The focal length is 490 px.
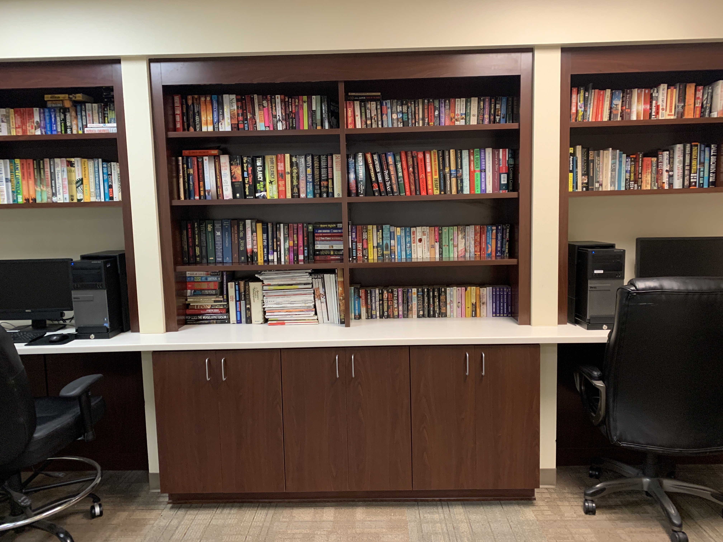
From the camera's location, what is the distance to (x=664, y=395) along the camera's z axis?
202 cm

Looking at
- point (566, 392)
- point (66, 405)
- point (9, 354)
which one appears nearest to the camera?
point (9, 354)

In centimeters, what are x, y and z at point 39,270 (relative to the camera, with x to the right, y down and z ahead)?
(-171, 0, 258)

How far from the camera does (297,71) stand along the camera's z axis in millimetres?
2354

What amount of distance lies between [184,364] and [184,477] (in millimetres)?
552

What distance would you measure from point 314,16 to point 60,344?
1953 mm

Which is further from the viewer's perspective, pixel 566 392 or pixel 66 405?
pixel 566 392

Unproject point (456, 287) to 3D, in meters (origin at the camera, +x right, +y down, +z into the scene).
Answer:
(0.52, 0.09, 2.69)

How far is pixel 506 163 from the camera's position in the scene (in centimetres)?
253

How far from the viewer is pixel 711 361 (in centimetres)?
196

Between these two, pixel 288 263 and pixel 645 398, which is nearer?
pixel 645 398

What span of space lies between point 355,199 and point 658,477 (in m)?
1.94

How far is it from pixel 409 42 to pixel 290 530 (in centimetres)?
232

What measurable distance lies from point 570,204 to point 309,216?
150 cm

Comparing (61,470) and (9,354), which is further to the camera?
(61,470)

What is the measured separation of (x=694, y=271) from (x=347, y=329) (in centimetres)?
187

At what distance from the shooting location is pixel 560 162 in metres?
2.38

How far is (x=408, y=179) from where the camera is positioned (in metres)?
2.57

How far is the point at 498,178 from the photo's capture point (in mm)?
2549

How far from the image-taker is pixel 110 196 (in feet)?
8.37

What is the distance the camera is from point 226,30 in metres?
2.29

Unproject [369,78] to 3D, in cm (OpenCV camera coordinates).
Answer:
(4, -94, 236)

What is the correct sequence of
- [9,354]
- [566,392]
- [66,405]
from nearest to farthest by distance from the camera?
[9,354] → [66,405] → [566,392]
